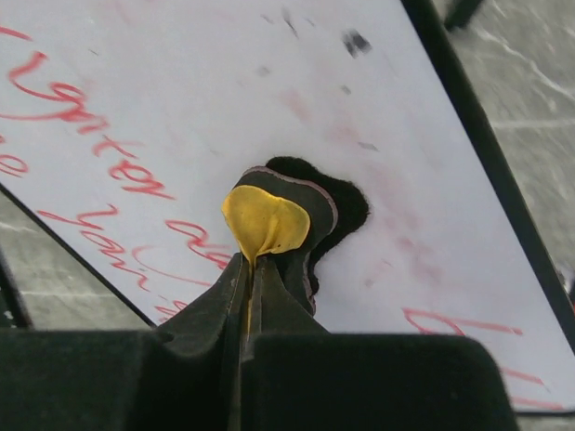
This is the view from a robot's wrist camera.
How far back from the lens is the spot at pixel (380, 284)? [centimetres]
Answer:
It's 16.8 cm away.
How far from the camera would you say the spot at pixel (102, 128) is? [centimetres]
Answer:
15.3 cm from the camera.
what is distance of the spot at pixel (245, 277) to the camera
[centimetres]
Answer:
It's about 11.7 cm away.
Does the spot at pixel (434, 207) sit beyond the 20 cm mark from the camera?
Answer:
no
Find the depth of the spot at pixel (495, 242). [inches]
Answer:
5.4 in or so.
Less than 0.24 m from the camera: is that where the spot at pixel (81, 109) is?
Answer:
yes
